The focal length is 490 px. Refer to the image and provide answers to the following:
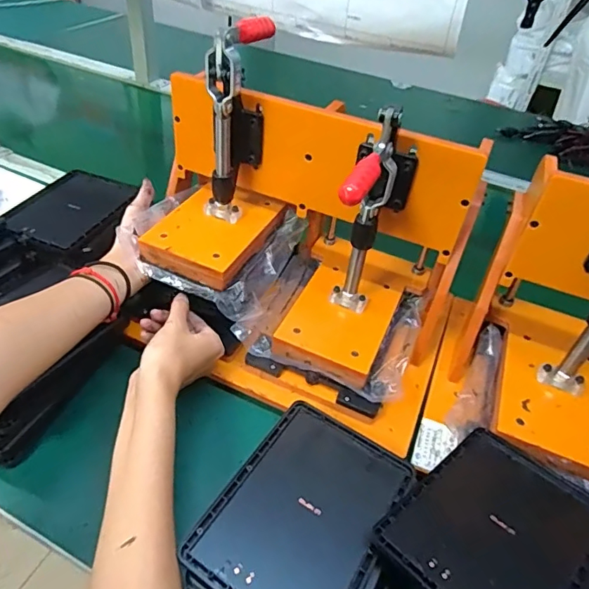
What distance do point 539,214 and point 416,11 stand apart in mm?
218

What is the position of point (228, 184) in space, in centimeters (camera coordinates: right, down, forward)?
(-7.0, -11.7, 51.3)

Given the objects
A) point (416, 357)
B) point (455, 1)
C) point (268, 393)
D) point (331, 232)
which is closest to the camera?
point (455, 1)

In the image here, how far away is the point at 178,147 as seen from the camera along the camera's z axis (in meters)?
0.565

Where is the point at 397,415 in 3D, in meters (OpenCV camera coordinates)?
(0.104, 0.121, 0.502)

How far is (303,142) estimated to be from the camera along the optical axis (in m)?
0.487

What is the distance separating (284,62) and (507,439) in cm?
129.6

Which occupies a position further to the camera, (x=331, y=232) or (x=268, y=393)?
(x=331, y=232)

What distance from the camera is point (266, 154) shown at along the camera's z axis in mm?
515

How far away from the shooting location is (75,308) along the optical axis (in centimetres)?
42.4

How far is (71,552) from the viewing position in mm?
395

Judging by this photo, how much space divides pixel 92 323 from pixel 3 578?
922 mm

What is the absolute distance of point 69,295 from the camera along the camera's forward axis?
17.29 inches

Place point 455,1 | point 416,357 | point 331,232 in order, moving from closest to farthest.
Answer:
point 455,1 → point 416,357 → point 331,232

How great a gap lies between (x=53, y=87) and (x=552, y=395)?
2187 mm

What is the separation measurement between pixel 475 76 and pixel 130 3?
73.98 inches

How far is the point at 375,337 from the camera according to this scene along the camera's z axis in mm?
515

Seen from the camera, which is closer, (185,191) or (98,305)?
(98,305)

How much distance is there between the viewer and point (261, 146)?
0.509 m

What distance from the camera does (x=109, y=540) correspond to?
1.114 ft

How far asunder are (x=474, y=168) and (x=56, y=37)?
159.3 centimetres

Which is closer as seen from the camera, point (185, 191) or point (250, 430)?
point (250, 430)

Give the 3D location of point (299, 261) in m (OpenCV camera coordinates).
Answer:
(0.006, -0.042, 0.620)
